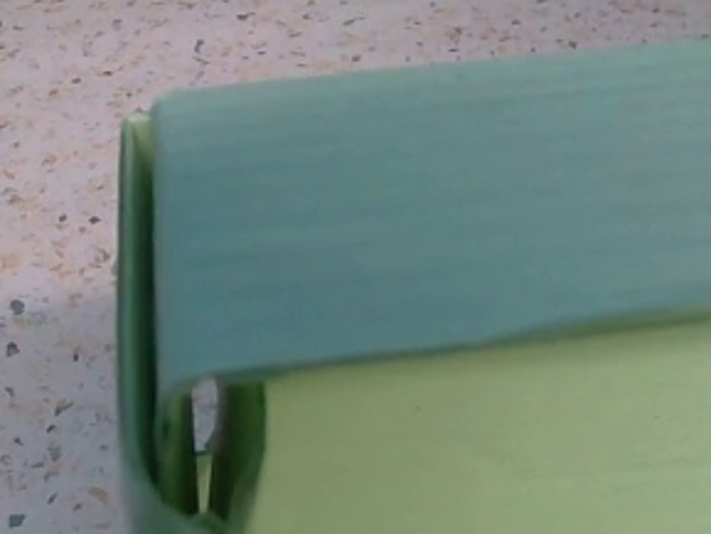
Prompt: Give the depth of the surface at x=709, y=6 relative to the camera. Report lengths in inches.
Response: 11.0

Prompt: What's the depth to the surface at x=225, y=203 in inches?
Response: 2.4

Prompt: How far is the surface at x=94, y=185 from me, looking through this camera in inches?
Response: 8.7

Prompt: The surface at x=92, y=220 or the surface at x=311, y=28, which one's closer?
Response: surface at x=92, y=220

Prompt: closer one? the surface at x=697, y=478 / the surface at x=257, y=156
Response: surface at x=257, y=156

